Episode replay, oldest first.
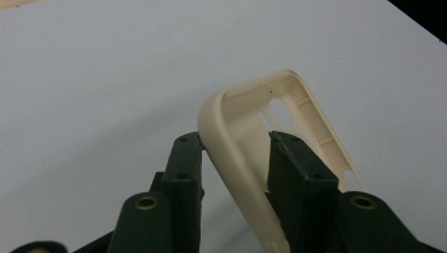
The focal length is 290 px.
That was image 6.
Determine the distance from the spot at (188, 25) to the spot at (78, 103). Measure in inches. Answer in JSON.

{"value_in": 5.3}

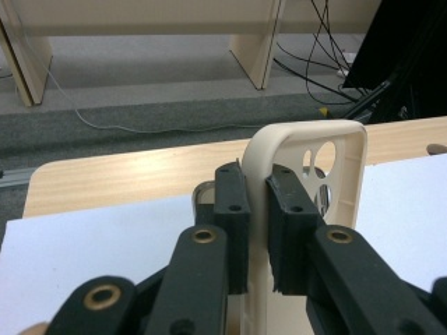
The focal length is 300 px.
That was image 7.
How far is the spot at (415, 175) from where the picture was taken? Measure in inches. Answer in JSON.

{"value_in": 14.8}

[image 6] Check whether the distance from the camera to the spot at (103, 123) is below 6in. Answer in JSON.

{"value": false}

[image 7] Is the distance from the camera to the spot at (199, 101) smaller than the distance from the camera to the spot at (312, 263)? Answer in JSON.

{"value": false}

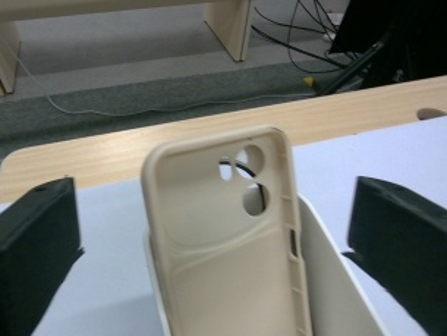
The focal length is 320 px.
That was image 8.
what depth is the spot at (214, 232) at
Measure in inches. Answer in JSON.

{"value_in": 6.4}

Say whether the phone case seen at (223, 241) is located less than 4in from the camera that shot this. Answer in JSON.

{"value": false}

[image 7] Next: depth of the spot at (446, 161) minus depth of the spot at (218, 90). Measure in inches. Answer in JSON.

{"value_in": -53.1}

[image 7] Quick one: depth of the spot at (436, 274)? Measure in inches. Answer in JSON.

{"value_in": 10.9}

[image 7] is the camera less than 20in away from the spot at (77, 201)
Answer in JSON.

{"value": true}

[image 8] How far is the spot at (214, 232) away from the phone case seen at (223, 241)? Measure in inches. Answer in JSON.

{"value_in": 0.3}

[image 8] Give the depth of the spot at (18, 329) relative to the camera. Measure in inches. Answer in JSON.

{"value_in": 2.3}

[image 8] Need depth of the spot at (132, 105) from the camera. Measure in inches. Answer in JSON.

{"value_in": 57.1}

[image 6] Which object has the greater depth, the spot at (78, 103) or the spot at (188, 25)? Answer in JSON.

{"value": "spot at (188, 25)"}

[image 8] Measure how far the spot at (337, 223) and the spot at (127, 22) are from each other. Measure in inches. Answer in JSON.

{"value_in": 82.9}

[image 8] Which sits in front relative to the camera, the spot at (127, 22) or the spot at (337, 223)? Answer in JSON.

{"value": "spot at (337, 223)"}

